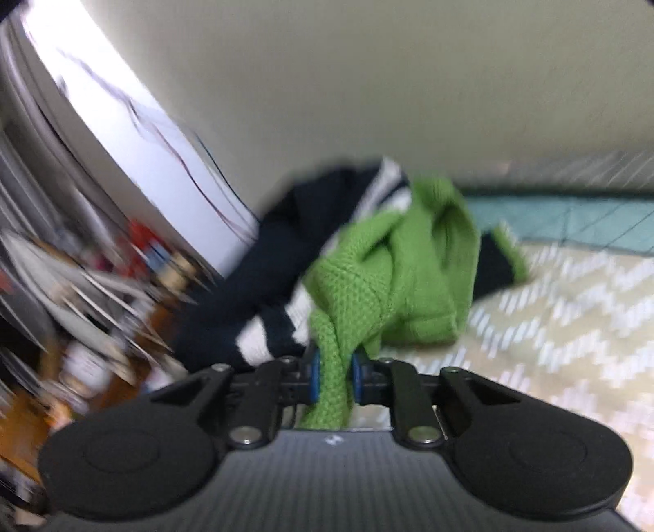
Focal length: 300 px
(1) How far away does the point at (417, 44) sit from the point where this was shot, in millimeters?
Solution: 207 mm
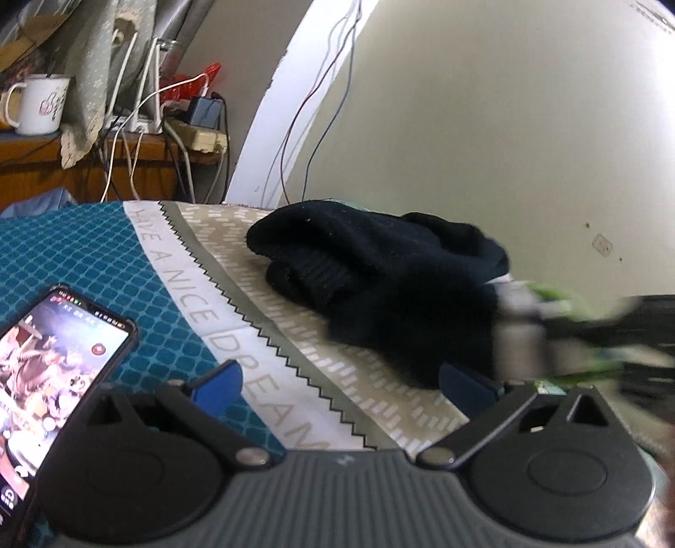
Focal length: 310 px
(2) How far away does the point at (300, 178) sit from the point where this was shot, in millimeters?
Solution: 617 mm
